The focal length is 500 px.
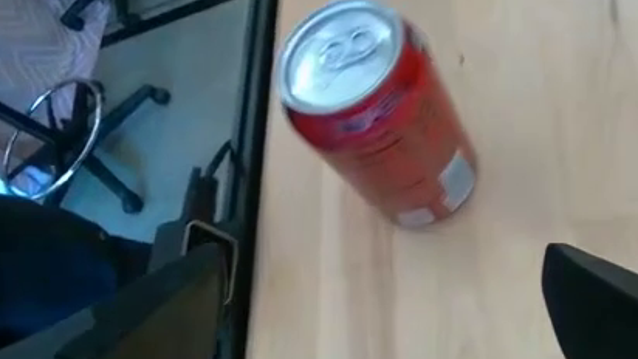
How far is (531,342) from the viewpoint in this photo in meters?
0.231

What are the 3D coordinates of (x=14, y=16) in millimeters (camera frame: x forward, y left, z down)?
(1896, 1116, -599)

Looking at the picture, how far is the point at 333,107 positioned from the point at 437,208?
0.317 ft

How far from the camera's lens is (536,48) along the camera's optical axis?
29.3cm

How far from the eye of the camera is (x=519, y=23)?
30.5cm

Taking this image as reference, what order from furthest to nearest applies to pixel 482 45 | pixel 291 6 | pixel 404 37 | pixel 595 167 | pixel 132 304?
1. pixel 291 6
2. pixel 482 45
3. pixel 595 167
4. pixel 404 37
5. pixel 132 304

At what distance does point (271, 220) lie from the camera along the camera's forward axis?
0.332 metres

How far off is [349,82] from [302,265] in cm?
15.1

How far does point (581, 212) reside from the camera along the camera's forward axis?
0.244 meters

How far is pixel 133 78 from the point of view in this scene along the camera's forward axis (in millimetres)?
1930

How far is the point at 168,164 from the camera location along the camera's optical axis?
1640mm

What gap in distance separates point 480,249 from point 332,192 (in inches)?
3.94

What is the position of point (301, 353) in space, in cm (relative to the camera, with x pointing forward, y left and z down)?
(28.4, 1.0, 9.9)

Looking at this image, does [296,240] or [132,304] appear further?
[296,240]

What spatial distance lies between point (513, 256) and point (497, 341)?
43mm

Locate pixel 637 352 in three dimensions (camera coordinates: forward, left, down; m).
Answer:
(0.077, -0.050, 0.027)

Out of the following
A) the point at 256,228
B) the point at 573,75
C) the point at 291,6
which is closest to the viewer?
the point at 573,75

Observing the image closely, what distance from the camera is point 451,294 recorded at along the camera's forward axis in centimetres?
25.7

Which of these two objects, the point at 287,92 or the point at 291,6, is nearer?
the point at 287,92

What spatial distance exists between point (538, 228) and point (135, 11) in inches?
86.19

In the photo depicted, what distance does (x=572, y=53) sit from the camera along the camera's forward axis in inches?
11.05

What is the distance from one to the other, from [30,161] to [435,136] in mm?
1785

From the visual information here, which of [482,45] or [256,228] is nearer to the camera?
[482,45]
